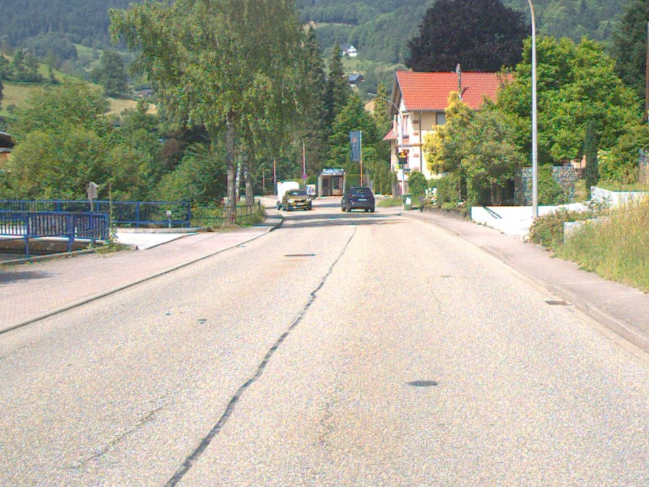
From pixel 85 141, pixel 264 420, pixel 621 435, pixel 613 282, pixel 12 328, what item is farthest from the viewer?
pixel 85 141

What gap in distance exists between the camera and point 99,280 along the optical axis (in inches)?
808

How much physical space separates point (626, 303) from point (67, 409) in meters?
7.62

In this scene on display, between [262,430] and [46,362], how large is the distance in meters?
3.99

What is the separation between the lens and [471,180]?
46.9 m

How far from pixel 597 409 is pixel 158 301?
9759 millimetres

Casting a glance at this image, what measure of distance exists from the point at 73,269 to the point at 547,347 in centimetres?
1581

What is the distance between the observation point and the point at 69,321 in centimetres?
1388

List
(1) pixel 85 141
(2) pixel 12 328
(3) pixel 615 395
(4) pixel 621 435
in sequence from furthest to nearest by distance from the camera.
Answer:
(1) pixel 85 141 → (2) pixel 12 328 → (3) pixel 615 395 → (4) pixel 621 435

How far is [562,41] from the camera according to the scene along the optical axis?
56.5 meters

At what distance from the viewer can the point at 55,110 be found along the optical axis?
56.0m

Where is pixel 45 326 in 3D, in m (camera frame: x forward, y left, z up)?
(13.40, 3.40, -0.96)

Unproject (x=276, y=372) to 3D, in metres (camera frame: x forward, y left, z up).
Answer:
(9.16, 0.41, -1.04)

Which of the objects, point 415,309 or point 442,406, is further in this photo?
point 415,309

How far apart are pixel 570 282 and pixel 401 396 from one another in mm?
9372

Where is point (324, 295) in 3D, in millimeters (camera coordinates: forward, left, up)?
(15507, -8, -728)

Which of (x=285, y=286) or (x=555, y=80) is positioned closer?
(x=285, y=286)

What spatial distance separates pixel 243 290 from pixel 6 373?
7.78 meters

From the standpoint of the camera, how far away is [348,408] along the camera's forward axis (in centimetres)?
759

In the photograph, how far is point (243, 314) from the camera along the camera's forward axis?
1367 centimetres

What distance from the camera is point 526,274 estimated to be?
63.6 feet

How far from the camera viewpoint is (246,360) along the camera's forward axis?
983 centimetres

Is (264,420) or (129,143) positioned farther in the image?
(129,143)
